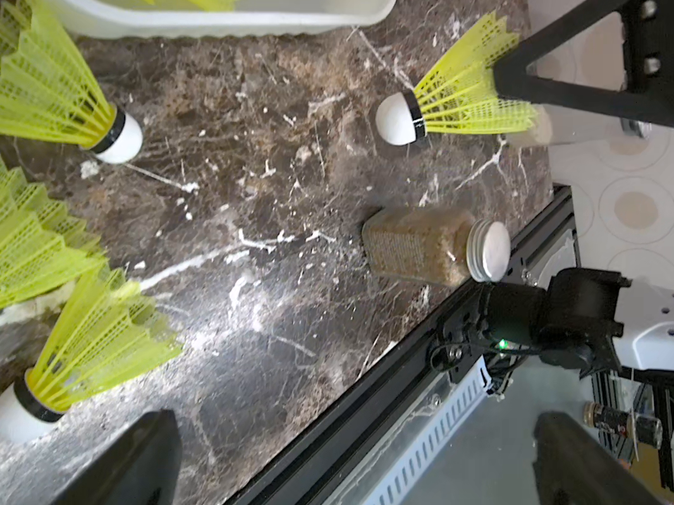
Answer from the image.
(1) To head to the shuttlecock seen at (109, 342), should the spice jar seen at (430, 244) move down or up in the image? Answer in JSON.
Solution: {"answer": "down"}
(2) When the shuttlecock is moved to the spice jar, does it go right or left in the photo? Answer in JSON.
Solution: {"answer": "right"}
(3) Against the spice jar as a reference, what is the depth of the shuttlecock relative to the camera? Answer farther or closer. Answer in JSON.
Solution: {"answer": "closer"}
